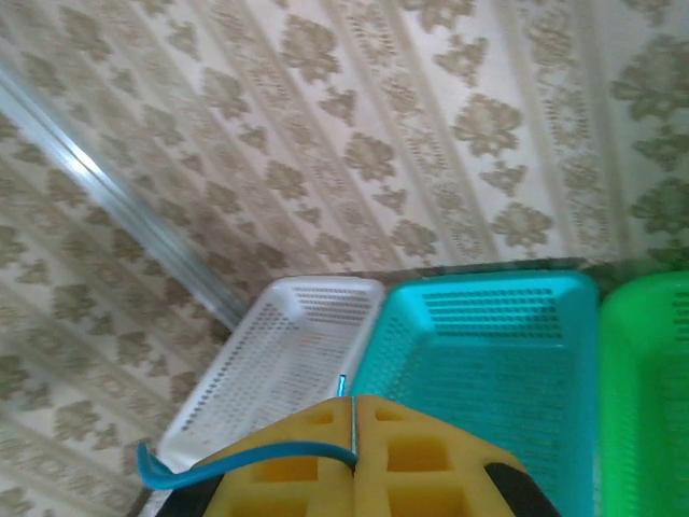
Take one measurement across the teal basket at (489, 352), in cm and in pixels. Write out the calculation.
Real size ~ 25.8 cm
Opposite edges: (352, 391), (595, 394)
Size in pixels = sqrt((595 - 352)**2 + (394 - 391)**2) = 243 px
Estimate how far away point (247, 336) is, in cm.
72.6
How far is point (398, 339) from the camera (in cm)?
57.7
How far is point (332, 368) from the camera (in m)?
0.692
